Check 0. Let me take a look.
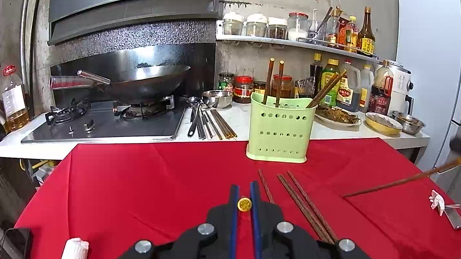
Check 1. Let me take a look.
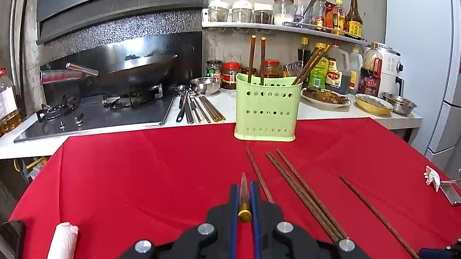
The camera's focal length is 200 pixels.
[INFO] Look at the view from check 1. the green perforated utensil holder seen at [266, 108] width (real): 13cm.
